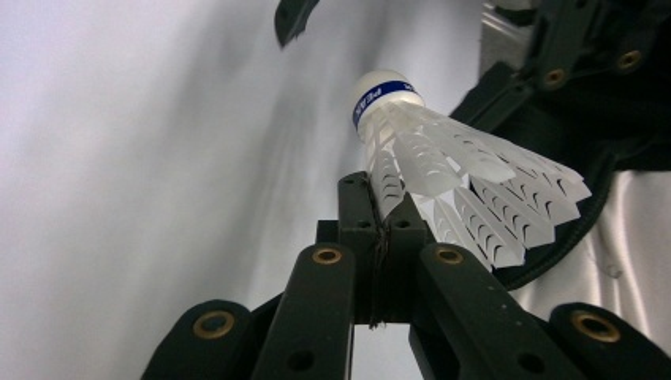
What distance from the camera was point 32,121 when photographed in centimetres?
16.2

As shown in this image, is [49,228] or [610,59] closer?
[610,59]

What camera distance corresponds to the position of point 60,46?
173mm

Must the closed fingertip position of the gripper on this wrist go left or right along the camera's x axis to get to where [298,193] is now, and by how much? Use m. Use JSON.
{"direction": "left", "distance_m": 0.031}

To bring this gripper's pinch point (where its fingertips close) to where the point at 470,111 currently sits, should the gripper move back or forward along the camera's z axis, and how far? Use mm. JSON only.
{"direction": "forward", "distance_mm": 32}

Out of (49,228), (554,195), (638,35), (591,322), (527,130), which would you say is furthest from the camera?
(527,130)

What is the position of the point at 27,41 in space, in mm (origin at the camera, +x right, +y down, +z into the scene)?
(-152, -73, 169)

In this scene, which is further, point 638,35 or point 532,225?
point 638,35

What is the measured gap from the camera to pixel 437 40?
0.842 feet

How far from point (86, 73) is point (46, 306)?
0.113 meters

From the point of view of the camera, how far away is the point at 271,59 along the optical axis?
209 mm

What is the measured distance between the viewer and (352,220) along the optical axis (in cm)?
8.4

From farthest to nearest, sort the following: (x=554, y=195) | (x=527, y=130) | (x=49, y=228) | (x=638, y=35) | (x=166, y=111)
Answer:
(x=527, y=130), (x=166, y=111), (x=49, y=228), (x=638, y=35), (x=554, y=195)

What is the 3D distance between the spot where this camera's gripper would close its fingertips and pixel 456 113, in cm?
6.7

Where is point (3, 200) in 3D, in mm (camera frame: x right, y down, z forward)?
(-147, 4, 151)

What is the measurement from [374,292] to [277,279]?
0.106 metres

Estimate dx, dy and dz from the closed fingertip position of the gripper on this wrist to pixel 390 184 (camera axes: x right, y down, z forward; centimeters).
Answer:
(0.5, -0.4, -1.8)

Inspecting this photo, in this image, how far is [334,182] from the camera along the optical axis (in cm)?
20.2

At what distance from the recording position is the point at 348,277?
6.7 centimetres

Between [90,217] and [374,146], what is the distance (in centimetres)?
14.1

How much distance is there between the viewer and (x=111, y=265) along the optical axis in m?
0.158

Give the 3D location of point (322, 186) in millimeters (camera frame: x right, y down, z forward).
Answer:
(-8, -2, 199)

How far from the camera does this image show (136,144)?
17.3 cm

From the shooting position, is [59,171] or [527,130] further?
[527,130]

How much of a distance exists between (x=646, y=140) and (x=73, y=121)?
34.5cm

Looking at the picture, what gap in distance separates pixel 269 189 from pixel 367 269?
117 millimetres

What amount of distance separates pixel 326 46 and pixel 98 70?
13.0 cm
